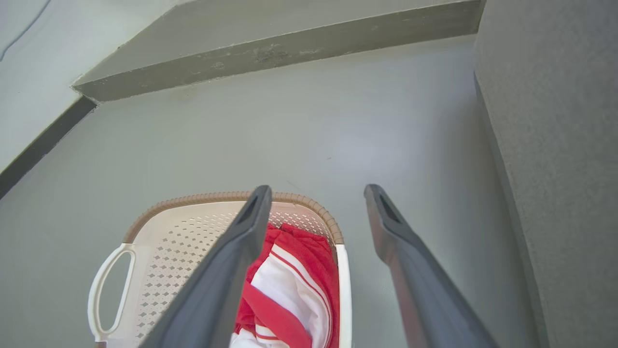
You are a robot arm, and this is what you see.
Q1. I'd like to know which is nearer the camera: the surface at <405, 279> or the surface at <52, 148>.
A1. the surface at <405, 279>

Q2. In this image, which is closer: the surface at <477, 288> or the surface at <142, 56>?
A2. the surface at <477, 288>

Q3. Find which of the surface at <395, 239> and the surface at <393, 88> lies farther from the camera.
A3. the surface at <393, 88>

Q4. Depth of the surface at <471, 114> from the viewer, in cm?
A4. 39.8 cm

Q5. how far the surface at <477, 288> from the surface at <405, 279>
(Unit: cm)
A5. 32.3 cm

